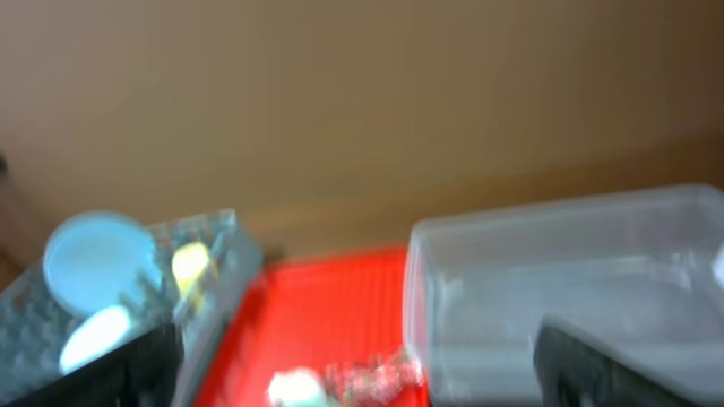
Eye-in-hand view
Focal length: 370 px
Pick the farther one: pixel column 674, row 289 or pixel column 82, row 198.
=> pixel column 82, row 198
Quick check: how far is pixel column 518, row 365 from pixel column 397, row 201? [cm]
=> 44
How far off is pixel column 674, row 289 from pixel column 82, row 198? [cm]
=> 112
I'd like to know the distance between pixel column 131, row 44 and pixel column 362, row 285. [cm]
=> 57
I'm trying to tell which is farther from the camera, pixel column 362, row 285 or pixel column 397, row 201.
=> pixel column 397, row 201
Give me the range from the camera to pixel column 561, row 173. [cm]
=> 63
